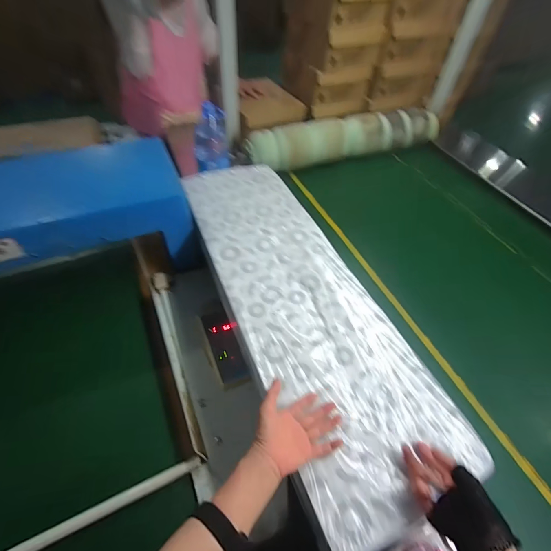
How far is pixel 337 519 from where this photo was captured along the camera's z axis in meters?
0.419

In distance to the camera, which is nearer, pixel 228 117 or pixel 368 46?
pixel 228 117

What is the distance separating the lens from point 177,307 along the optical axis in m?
0.786

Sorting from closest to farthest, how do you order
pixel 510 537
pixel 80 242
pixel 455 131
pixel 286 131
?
pixel 510 537 → pixel 80 242 → pixel 286 131 → pixel 455 131

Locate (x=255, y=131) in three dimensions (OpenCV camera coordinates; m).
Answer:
(-0.067, -0.485, 1.051)

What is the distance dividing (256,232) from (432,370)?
518 mm

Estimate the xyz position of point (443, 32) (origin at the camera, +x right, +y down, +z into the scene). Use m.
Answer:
(0.587, -0.847, 1.086)

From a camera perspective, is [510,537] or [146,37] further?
[146,37]

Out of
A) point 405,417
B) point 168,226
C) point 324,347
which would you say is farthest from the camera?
point 168,226

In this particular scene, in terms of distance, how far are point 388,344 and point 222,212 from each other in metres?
0.507

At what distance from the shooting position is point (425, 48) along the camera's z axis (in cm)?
111.2

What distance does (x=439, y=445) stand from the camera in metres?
0.483

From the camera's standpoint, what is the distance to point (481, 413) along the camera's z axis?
24.88 inches

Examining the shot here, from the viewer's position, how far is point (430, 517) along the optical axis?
1.298 feet

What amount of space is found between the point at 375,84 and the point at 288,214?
0.757 m

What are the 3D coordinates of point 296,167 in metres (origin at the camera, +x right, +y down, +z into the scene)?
(0.076, -0.398, 1.144)

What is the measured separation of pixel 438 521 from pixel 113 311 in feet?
3.228

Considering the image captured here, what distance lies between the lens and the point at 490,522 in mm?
353

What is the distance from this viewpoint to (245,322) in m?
0.601

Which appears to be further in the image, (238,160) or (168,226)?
(238,160)

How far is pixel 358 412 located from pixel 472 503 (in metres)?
0.177

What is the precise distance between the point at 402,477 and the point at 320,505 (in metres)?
0.125

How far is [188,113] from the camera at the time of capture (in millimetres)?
1249
